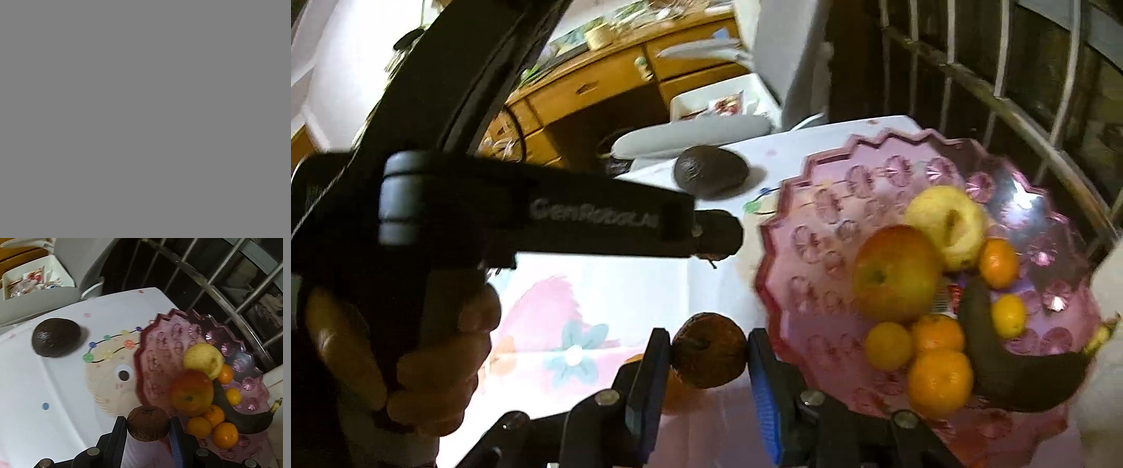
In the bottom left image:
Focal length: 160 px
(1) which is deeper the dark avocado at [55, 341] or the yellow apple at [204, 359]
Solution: The yellow apple
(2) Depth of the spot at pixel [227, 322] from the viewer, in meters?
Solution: 0.417 m
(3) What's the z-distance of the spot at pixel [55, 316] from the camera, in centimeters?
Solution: 27.3 cm
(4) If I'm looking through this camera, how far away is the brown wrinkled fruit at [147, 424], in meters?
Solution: 0.103 m
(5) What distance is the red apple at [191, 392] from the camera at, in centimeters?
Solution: 20.8 cm
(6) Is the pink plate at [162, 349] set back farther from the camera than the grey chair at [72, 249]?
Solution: No
